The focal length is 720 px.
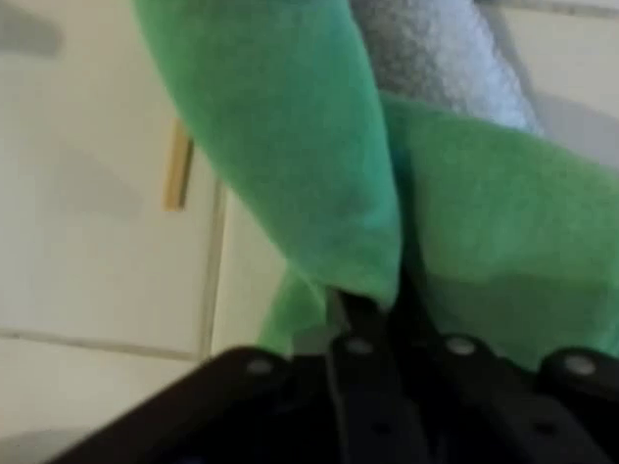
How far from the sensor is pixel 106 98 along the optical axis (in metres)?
0.179

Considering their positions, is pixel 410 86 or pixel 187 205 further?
pixel 187 205

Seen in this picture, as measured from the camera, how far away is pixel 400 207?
15.2 cm

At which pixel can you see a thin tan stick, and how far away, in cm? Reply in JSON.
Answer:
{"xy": [179, 166], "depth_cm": 18.7}

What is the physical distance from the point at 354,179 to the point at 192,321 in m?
0.089

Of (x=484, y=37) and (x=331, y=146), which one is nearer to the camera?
(x=331, y=146)

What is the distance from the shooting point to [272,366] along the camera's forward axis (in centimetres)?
12.0

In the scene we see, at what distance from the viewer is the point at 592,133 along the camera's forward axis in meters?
0.185

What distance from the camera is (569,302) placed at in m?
0.154

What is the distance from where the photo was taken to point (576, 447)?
0.097 metres

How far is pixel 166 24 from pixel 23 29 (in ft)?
0.208

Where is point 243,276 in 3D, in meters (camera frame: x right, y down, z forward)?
(-0.019, 0.013, 0.202)

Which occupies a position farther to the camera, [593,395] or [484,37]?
[484,37]

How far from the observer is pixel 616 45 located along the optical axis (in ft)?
0.577

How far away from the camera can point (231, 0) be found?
0.126 metres

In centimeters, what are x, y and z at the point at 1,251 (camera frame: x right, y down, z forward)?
(-8.8, 0.5, 19.7)

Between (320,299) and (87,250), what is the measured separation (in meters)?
0.076

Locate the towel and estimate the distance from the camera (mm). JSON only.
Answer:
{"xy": [347, 225], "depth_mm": 141}
